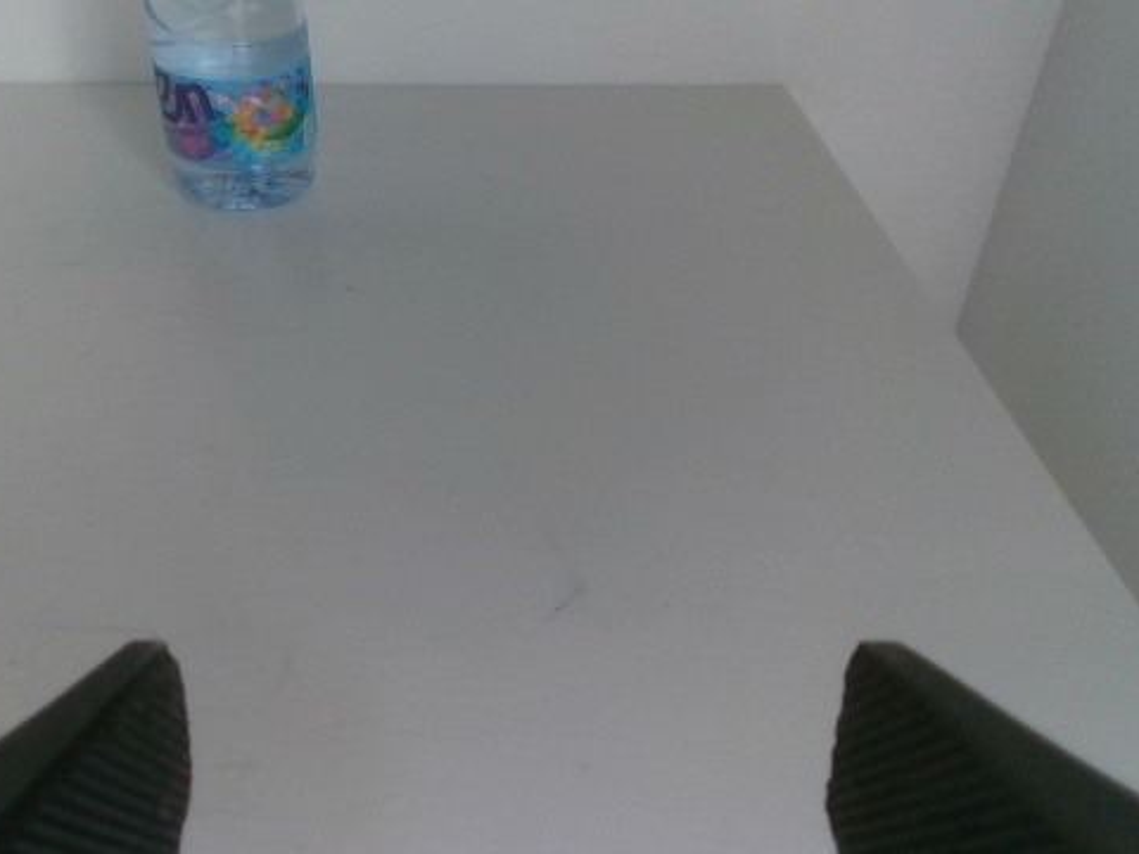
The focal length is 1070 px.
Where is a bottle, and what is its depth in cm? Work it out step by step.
Location: (231, 43)
Endpoints: (163, 109), (311, 93)
Apparent size = sqrt((311 - 163)^2 + (109 - 93)^2) = 149 px
True size ≈ 6.4 cm
Depth = focal length * true size / apparent size = 1070 * 6.4 / 149 = 46.0 cm
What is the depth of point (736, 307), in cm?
42.6
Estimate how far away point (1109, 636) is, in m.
0.292
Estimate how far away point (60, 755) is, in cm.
8.9
